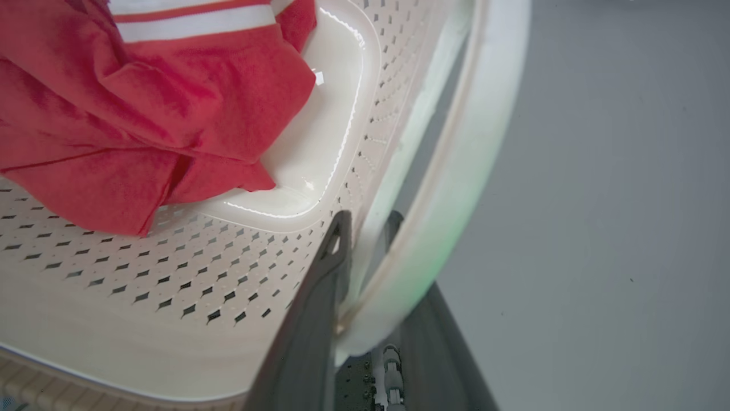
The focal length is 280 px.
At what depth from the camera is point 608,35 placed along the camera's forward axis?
0.38 m

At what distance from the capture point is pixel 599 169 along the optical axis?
395 millimetres

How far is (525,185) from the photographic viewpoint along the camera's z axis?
1.306 feet

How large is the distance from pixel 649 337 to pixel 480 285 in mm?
278

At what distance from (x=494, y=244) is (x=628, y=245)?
0.20m

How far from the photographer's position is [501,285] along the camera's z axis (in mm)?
403

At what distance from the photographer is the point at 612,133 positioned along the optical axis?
392mm

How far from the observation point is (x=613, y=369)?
1.328ft

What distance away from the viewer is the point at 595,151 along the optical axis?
15.50 inches

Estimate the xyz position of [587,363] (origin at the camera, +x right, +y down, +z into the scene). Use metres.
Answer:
(0.335, 0.243, 0.405)

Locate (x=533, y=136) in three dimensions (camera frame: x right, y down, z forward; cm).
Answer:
(24.0, -9.2, 39.5)

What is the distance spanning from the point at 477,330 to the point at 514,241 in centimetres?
14.0

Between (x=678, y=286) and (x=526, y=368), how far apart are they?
261 mm

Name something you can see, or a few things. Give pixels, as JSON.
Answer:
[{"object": "white handle", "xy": [473, 172]}]

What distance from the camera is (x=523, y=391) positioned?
407 mm
